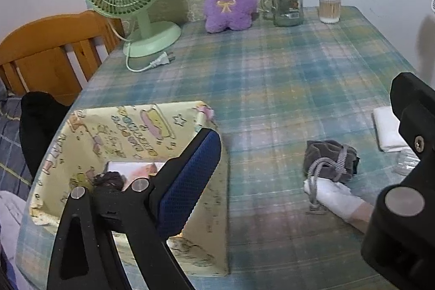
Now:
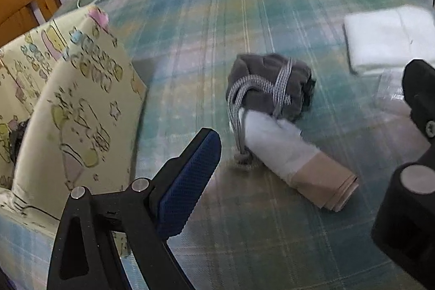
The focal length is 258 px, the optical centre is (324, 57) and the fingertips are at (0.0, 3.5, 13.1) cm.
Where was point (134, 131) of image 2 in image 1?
[225, 190]
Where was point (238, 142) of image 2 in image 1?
[311, 198]
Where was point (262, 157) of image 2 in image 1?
[328, 206]
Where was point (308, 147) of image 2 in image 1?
[356, 199]
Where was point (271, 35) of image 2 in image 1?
[321, 122]
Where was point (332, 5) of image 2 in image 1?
[362, 97]
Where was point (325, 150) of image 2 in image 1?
[366, 200]
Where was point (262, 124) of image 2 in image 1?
[326, 185]
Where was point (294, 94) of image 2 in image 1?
[348, 167]
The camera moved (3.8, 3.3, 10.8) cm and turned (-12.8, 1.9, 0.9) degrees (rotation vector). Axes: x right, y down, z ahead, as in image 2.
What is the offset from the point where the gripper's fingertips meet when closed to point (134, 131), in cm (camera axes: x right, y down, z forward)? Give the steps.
Match in image 1: (225, 190)
Lens distortion: too large to triangulate
Estimated depth ≈ 16.0 cm
Right of the camera ≈ -15.4 cm
Down from the camera ≈ 5.9 cm
From the fingertips = (right, down, depth) - fingertips = (-15.4, 5.9, 16.0) - (0.0, 3.5, 13.1) = (-15.4, 2.4, 2.9) cm
Would the fingertips close on that exact spot? no
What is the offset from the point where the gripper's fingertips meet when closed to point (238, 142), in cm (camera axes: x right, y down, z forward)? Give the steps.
Match in image 1: (311, 198)
Lens distortion: too large to triangulate
Estimated depth ≈ 16.1 cm
Right of the camera ≈ -5.8 cm
Down from the camera ≈ 5.7 cm
From the fingertips = (right, down, depth) - fingertips = (-5.8, 5.7, 16.1) - (0.0, 3.5, 13.1) = (-5.8, 2.2, 3.0) cm
Would the fingertips close on that exact spot? no
